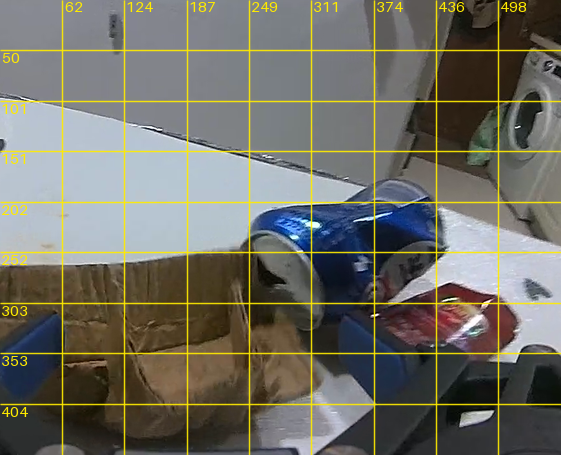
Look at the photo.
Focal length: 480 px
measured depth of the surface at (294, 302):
21.5 cm.
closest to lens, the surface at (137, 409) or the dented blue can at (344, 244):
The surface at (137, 409).
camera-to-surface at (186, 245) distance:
27.2 cm.
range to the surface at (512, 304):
30.3 cm.
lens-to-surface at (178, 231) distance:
28.1 cm.
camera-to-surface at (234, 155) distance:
38.4 cm.
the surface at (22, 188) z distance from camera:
27.7 cm.
